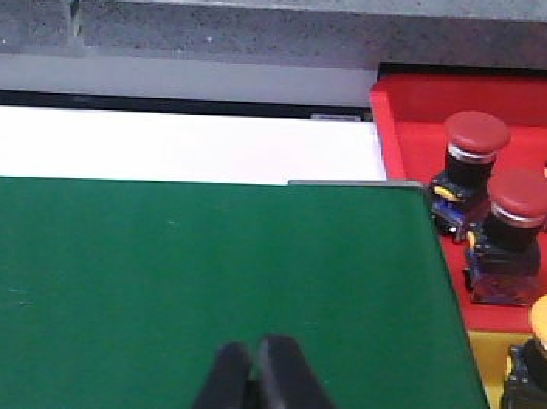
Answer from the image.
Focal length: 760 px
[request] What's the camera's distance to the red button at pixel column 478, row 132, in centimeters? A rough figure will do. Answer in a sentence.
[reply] Looking through the camera, the red button at pixel column 478, row 132 is about 45 cm away.
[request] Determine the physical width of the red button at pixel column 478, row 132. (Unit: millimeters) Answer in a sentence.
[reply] The true width of the red button at pixel column 478, row 132 is 36 mm.
